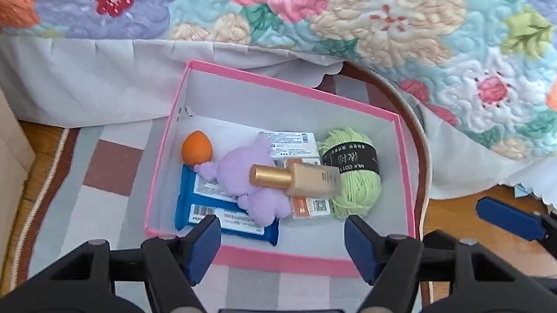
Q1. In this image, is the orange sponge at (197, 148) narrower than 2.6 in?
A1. yes

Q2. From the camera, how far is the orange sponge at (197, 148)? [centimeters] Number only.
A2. 38.3

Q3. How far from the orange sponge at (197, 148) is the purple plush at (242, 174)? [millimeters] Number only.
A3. 65

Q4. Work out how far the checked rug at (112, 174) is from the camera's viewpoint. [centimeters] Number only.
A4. 36.7

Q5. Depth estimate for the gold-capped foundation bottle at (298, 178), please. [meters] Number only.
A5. 0.367

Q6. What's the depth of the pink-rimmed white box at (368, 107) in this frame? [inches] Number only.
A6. 16.0

